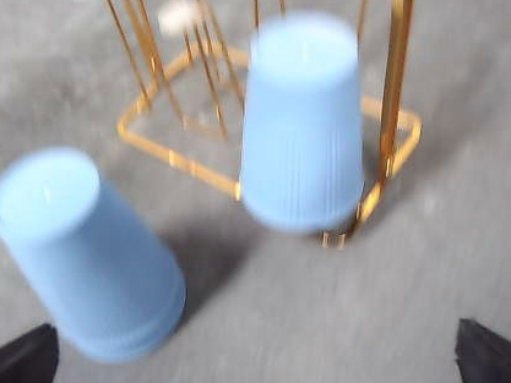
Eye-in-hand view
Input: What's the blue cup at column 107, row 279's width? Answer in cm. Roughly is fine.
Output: roughly 7 cm
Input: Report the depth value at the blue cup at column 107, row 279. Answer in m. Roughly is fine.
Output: I'd say 0.30 m.
